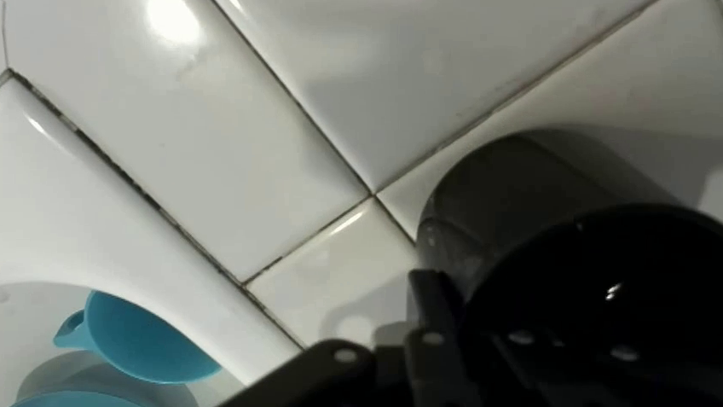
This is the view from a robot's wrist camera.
How far is the black cup at column 509, row 190 from where the picture was taken?
164 mm
Which sits closer to the camera, the spot at pixel column 379, row 190 or the spot at pixel column 77, row 6, in this frame?
the spot at pixel column 77, row 6
Which is farther away in this picture, the spot at pixel column 419, row 289 or the spot at pixel column 324, row 143?
the spot at pixel column 324, row 143
What distance separates the spot at pixel column 101, row 124 from the camera?
183 mm
Does the camera see the spot at pixel column 60, row 140 from a shorter distance than the spot at pixel column 511, row 229?
nope
Determine the distance from the black cup at column 509, row 190 to the spot at pixel column 324, row 143.
58 mm
